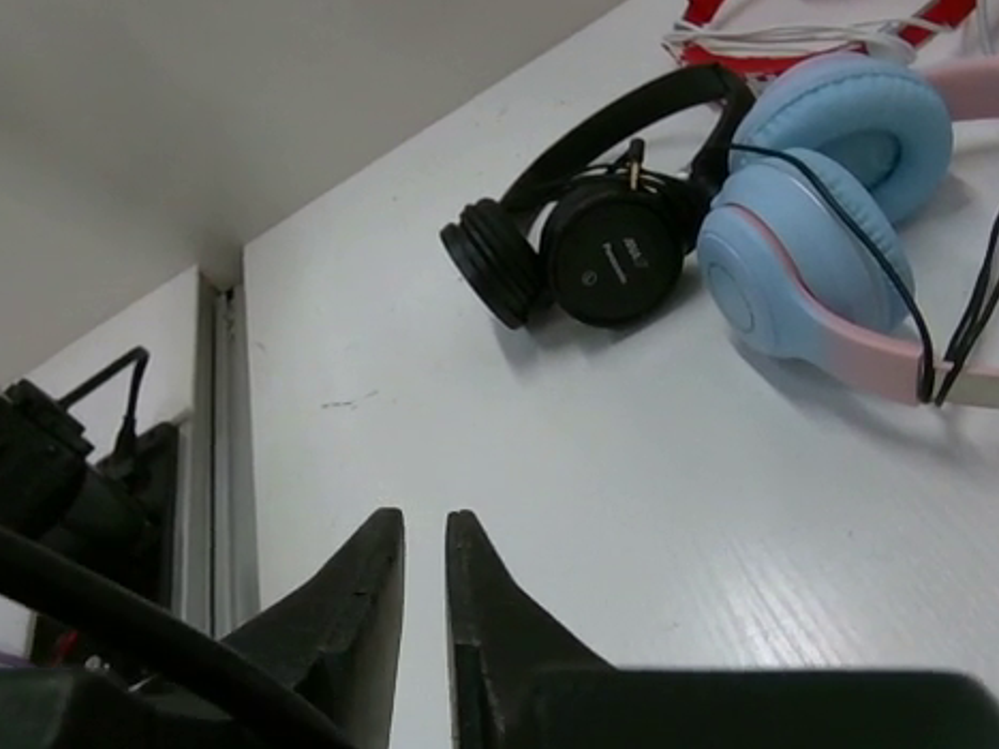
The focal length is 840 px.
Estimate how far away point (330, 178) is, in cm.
67.5
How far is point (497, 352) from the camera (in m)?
0.460
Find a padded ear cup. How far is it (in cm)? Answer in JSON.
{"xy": [856, 108], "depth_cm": 33.4}
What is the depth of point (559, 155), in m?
0.513
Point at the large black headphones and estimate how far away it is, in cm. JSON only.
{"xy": [619, 234], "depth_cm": 39.2}
